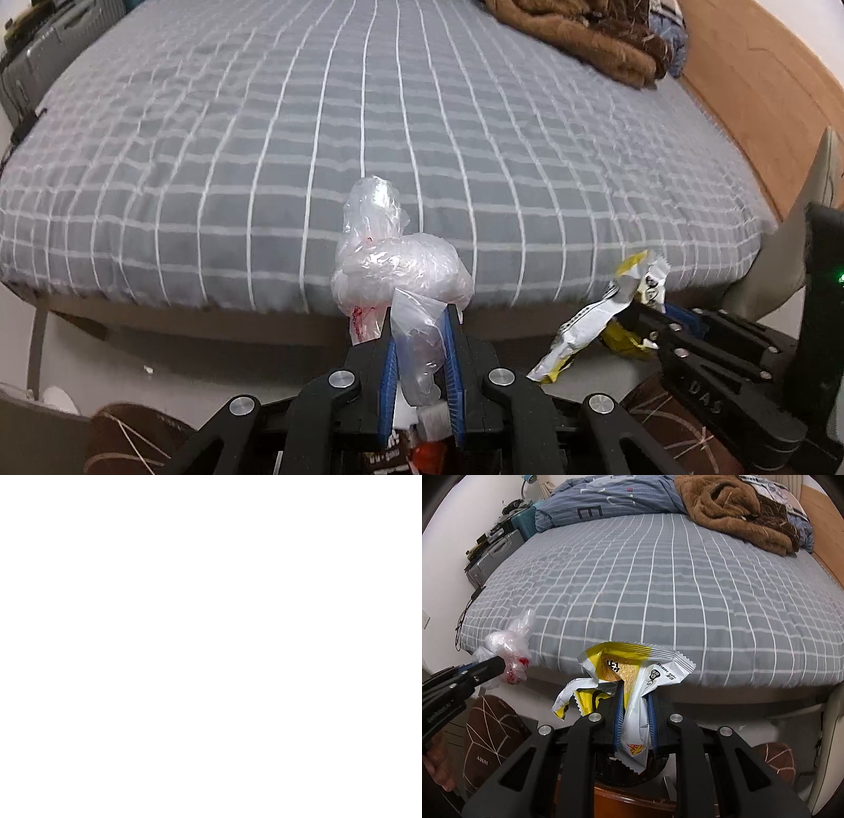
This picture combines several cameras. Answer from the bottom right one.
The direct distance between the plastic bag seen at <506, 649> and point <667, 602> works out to 25.0 centimetres.
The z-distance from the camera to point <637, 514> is 68.5 centimetres.
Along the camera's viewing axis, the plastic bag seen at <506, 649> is 12.7 centimetres out.
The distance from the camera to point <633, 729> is 9.3 centimetres.
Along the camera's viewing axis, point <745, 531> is 40.4 centimetres out.
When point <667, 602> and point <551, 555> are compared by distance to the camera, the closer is point <667, 602>.
